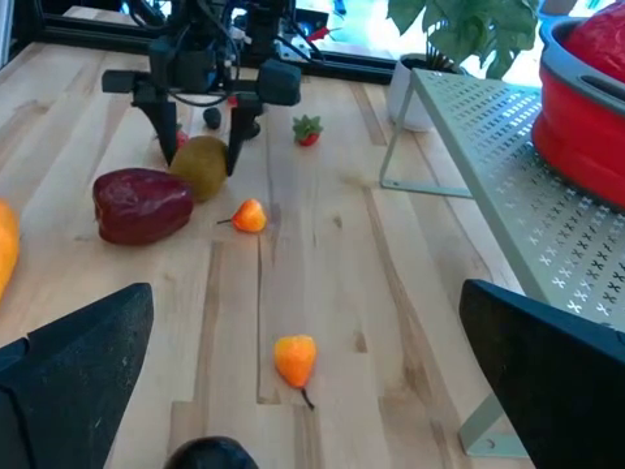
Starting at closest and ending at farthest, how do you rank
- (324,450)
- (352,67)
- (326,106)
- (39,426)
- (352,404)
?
(39,426)
(324,450)
(352,404)
(326,106)
(352,67)

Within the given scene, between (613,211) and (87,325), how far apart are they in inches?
12.74

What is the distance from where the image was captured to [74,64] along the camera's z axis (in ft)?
1.945

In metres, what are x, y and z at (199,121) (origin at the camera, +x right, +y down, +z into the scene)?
(-0.147, -0.147, 0.541)

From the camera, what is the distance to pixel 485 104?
0.393 meters

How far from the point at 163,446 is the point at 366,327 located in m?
0.178

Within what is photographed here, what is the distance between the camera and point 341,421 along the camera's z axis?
11.59 inches

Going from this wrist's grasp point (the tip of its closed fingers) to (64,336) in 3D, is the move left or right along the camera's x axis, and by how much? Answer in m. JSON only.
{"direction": "left", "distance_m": 0.045}

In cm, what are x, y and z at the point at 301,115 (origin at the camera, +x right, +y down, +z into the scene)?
(-1.7, -17.0, 60.5)

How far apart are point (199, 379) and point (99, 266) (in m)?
0.135

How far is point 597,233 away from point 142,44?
2.160ft

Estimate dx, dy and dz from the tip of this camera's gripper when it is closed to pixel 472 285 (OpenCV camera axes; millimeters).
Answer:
(38, -5, -2)

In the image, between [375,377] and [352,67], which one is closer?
[375,377]

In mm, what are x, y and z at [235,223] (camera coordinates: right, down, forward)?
(-75, -11, 402)

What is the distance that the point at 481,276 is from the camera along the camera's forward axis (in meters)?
0.430

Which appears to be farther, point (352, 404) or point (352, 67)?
point (352, 67)

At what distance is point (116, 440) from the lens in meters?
0.253

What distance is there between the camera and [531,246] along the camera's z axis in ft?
0.826

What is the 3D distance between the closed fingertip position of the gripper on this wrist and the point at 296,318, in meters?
0.245

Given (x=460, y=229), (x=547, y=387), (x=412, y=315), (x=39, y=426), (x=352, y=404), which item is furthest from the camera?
(x=460, y=229)

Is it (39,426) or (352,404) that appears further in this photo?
(352,404)

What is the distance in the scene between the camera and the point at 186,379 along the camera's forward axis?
0.291m

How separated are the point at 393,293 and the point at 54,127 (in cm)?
42.6

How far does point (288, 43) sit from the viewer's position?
0.696 metres

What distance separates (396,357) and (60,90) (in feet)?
1.737

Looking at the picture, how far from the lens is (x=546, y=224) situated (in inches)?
10.65

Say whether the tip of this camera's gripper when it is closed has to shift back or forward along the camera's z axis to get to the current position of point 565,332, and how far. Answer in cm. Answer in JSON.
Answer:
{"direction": "back", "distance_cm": 3.1}
